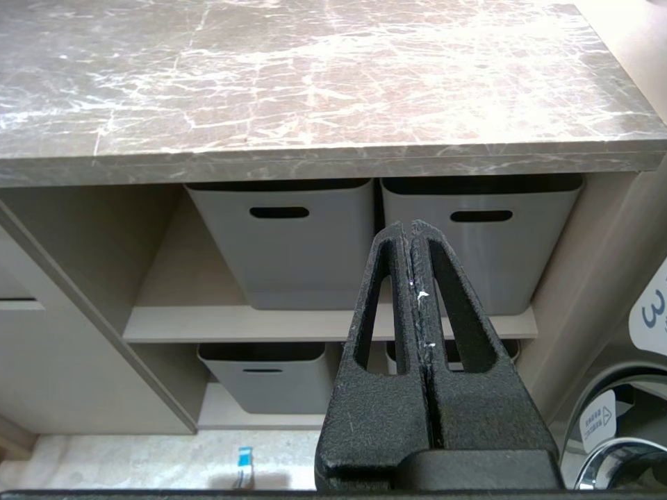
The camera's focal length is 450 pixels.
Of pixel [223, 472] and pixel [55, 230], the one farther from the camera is pixel [223, 472].
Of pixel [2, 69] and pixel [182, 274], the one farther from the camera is pixel [182, 274].
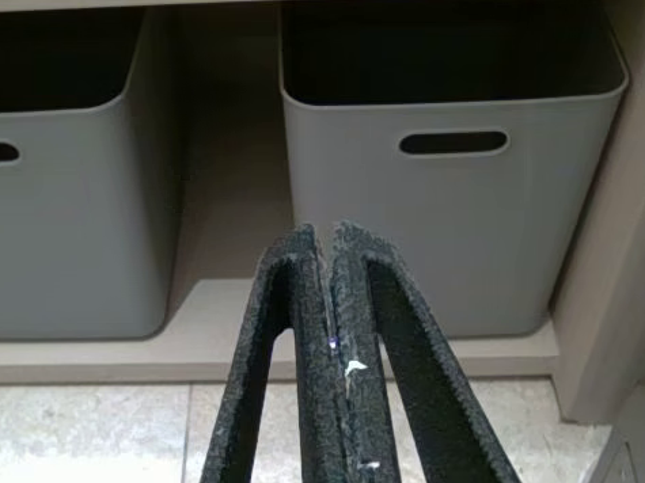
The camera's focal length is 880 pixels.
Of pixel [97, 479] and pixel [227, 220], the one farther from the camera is pixel [227, 220].
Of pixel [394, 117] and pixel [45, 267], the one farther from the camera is pixel [45, 267].
